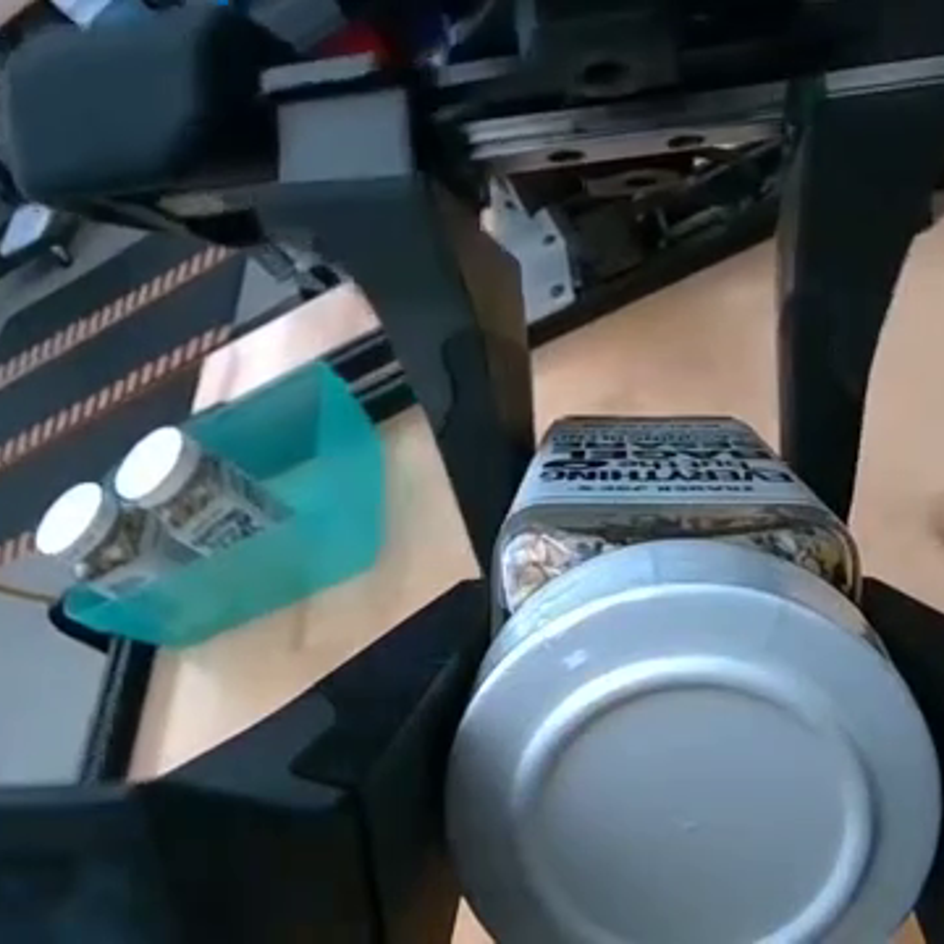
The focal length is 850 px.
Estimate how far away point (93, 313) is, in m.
3.229
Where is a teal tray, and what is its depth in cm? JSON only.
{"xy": [297, 433], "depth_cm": 55.3}
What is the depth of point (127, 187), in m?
0.122
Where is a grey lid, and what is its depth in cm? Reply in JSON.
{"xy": [693, 785], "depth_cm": 7.3}
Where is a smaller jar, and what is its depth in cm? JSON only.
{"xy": [197, 494], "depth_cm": 45.6}
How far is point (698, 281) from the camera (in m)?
0.506
